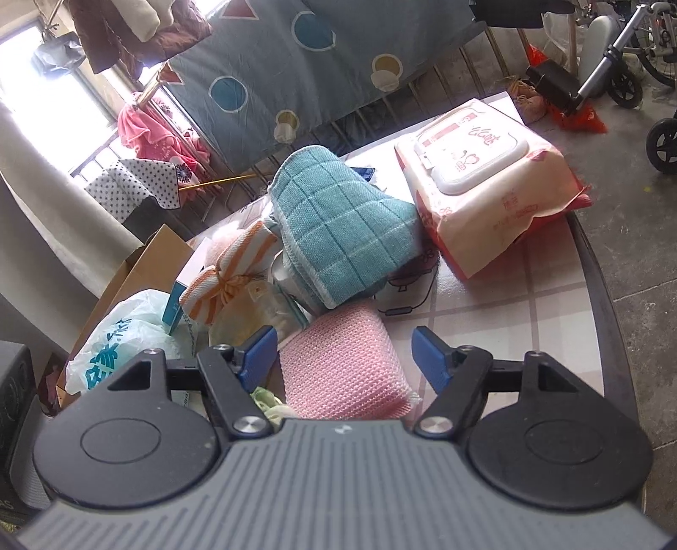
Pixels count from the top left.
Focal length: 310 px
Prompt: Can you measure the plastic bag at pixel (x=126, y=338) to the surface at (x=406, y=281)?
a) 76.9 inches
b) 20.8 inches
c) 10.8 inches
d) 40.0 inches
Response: c

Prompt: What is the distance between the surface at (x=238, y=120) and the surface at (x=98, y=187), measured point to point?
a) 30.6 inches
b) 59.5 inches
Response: a

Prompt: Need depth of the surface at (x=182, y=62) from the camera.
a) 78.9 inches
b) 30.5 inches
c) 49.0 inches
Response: c

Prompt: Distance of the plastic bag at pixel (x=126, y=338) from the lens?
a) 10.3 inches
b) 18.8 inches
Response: a

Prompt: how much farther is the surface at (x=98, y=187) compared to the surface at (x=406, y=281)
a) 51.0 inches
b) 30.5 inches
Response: b

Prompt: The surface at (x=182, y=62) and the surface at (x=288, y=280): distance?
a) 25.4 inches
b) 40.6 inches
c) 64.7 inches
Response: c

